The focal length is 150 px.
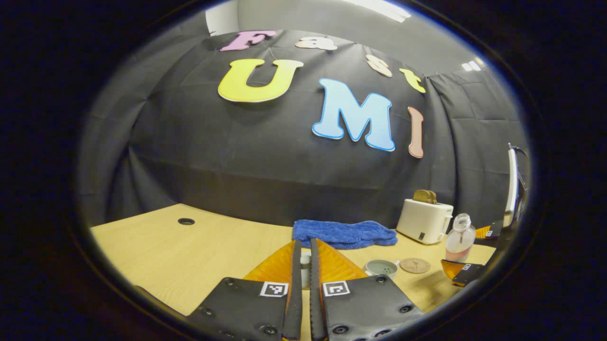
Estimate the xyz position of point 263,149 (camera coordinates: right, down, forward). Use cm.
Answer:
(-14.5, -10.8, 52.7)

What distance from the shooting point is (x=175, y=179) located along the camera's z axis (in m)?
0.481

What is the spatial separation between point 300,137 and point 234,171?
28.3 centimetres

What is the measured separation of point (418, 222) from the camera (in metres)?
0.440

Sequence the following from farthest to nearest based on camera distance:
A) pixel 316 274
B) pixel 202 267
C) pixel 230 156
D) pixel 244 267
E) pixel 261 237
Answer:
1. pixel 230 156
2. pixel 261 237
3. pixel 244 267
4. pixel 202 267
5. pixel 316 274

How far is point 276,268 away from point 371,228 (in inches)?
21.15

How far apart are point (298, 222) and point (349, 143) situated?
395 millimetres

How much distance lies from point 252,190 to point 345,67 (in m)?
0.827

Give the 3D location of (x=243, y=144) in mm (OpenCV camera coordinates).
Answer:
(-222, -134, 515)

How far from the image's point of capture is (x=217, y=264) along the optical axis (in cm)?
21.8

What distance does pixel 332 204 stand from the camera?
55.9 centimetres

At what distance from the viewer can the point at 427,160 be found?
0.621 m

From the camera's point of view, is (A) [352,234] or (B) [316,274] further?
(A) [352,234]

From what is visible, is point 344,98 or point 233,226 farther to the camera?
point 344,98

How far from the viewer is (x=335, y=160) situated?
1.829ft

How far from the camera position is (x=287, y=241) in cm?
41.4

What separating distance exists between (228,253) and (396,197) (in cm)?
68.0

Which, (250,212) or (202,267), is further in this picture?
(250,212)

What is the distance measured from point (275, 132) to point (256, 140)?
80 millimetres

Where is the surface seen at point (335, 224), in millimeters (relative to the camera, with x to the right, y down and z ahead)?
(121, 204, 531)

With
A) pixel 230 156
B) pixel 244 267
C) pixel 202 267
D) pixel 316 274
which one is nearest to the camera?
pixel 316 274

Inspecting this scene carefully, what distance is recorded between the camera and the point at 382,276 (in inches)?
2.43

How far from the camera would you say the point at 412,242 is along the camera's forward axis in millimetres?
422
